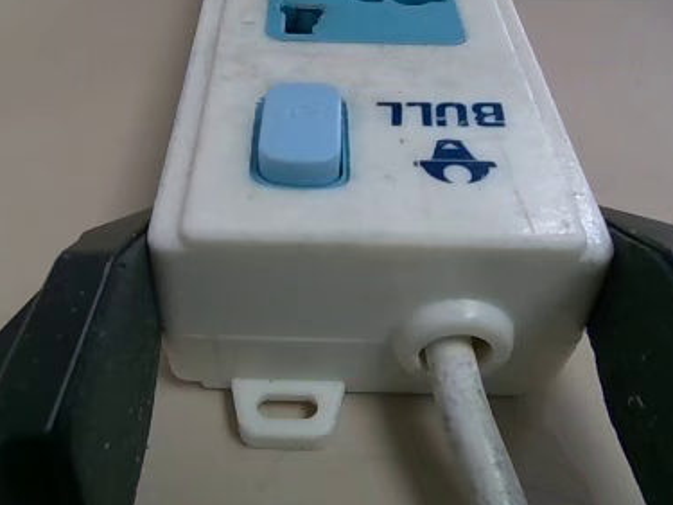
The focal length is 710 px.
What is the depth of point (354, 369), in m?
0.100
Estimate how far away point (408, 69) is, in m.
0.109
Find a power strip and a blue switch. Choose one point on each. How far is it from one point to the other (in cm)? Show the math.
Power strip: pixel (375, 194), depth ≈ 8.9 cm
Blue switch: pixel (300, 153), depth ≈ 8.9 cm
Offset across the image ≈ 1.1 cm
Depth offset = 8.9 − 8.9 = 0.0 cm
Straight-line distance = √(offset across the image² + depth offset²) = √(1.1² + 0.0²) = 1.1 cm
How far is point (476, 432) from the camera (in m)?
0.085
